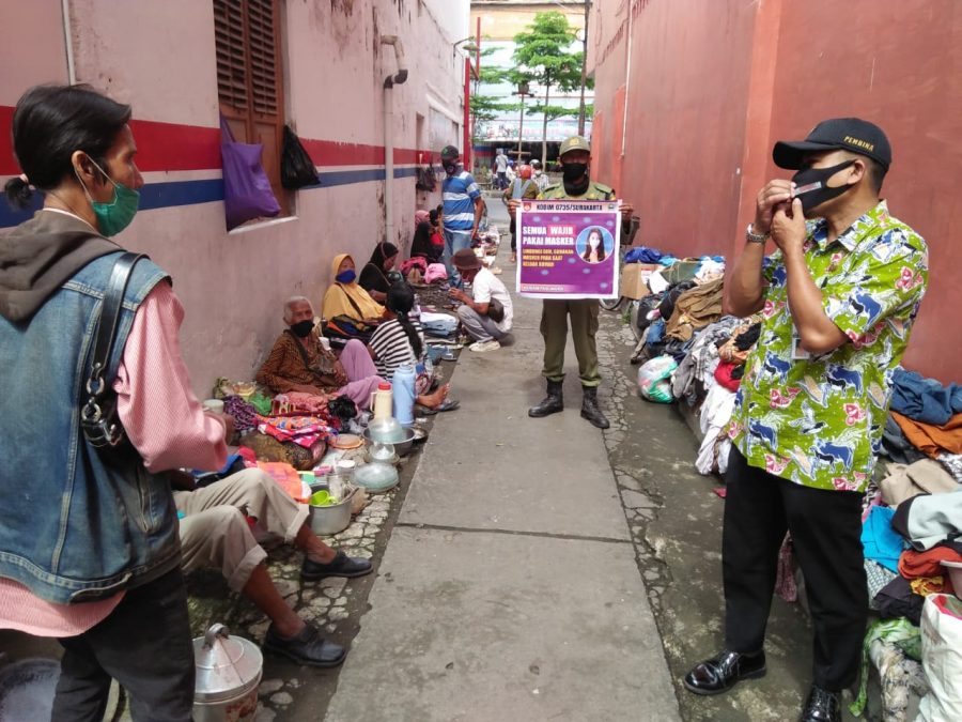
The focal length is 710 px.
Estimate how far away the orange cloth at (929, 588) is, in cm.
259.0
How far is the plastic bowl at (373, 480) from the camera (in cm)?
421.5
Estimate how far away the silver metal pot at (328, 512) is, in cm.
369.7
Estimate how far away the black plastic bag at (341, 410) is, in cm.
488.3
